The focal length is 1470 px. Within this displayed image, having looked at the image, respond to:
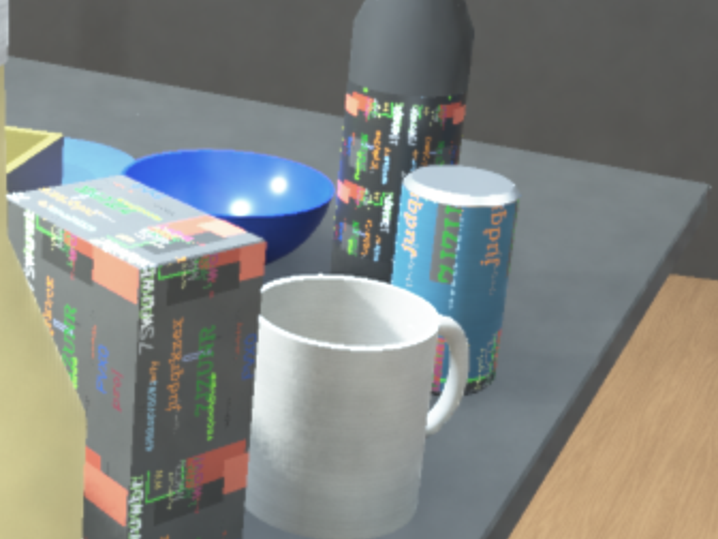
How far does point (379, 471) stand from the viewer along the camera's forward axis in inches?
27.57

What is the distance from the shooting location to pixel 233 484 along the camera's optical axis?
0.62m

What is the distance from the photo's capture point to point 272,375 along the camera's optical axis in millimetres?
689

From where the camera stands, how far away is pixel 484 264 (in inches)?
33.05

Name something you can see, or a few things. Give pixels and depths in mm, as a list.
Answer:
- box (150, 390): 568 mm
- can (458, 257): 834 mm
- mug (345, 405): 682 mm

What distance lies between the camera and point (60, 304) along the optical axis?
0.59m

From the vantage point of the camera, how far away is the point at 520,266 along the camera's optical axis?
108.9 cm

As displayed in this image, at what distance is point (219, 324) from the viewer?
1.912ft

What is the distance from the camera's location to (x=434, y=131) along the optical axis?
927 mm

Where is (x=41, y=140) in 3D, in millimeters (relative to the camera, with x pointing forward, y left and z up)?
(871, 191, 78)
